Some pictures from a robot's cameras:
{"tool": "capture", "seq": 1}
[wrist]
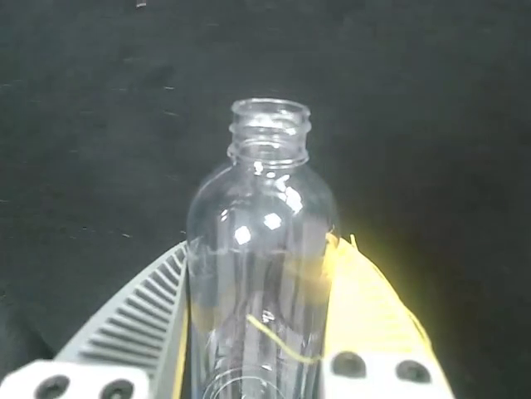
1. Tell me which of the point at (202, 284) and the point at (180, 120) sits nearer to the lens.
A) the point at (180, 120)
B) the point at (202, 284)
B
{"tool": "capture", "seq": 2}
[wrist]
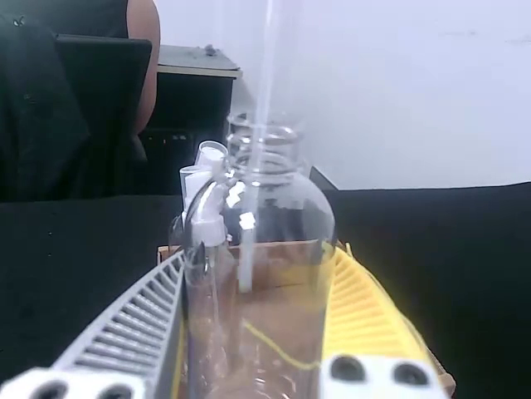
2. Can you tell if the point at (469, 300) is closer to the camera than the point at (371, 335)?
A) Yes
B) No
B
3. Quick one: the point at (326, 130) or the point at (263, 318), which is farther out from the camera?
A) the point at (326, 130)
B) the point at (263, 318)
A
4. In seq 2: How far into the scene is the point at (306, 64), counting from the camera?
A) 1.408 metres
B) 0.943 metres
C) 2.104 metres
A
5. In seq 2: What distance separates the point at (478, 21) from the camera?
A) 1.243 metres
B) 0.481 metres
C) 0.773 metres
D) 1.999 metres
C
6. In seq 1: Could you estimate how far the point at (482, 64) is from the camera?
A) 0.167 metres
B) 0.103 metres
A
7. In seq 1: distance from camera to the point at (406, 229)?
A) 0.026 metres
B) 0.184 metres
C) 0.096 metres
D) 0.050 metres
B
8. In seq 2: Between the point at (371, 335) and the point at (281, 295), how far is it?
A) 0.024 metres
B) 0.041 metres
A
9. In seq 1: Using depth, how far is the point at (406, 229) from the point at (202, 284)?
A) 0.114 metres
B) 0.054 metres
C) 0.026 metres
A
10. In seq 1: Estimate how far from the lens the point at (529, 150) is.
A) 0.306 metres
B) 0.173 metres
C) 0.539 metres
B
